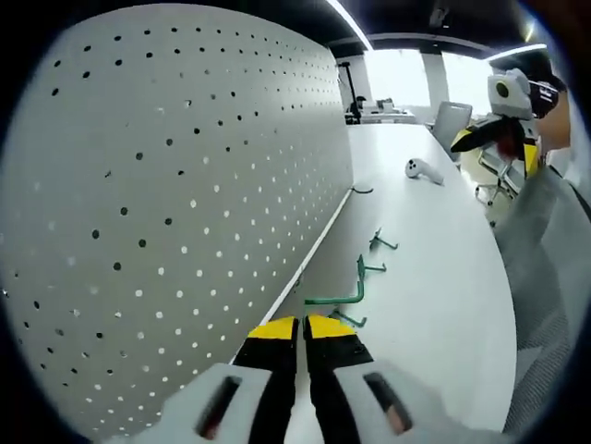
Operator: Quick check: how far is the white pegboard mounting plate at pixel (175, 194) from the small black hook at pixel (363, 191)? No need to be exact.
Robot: 0.45 meters.
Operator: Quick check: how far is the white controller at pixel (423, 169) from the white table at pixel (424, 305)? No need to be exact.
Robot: 0.42 meters.
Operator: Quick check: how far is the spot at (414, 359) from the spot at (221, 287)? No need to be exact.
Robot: 0.22 meters.
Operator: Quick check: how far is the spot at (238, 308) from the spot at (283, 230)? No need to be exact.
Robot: 0.11 meters.
